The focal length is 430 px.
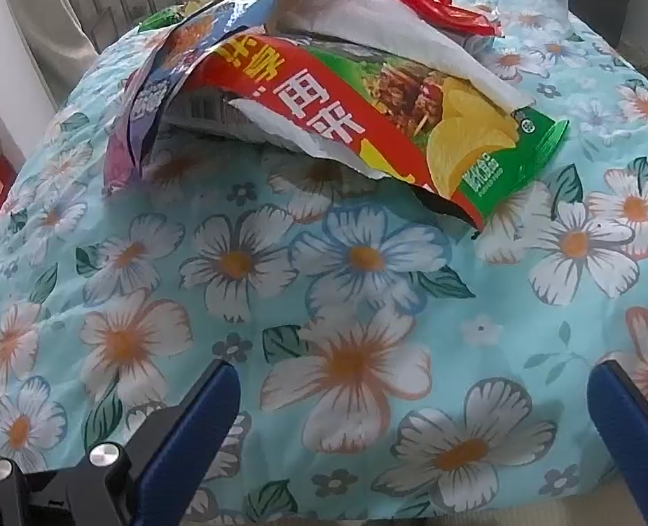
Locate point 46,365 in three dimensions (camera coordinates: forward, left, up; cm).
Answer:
(20.4, 16.2, -5.8)

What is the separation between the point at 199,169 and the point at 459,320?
0.187 m

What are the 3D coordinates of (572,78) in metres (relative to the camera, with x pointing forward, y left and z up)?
(0.274, -0.189, 0.146)

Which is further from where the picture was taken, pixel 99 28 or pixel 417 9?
pixel 99 28

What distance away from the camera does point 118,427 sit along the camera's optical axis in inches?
7.01

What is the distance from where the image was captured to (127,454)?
0.248ft

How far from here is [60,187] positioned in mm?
296

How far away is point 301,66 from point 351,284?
102 millimetres

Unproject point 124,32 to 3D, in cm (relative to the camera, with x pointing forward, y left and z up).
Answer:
(196.6, 117.3, 123.1)

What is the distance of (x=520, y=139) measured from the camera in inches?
8.25

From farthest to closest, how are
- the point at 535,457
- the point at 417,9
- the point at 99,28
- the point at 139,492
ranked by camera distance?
the point at 99,28 > the point at 417,9 > the point at 535,457 > the point at 139,492

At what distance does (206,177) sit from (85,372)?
13.8 cm

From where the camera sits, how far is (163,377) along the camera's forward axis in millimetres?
190

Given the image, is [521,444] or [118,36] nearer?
[521,444]

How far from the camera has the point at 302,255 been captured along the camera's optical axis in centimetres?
21.5

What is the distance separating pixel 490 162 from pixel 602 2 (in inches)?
54.09

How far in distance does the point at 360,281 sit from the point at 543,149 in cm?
13.6

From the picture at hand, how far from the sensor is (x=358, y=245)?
21.1 centimetres

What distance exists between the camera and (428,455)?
0.150m

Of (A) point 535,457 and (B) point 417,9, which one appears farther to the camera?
(B) point 417,9

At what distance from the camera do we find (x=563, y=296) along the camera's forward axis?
17.3cm

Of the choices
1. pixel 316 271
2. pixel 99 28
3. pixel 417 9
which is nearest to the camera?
pixel 316 271

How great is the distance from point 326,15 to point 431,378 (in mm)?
231
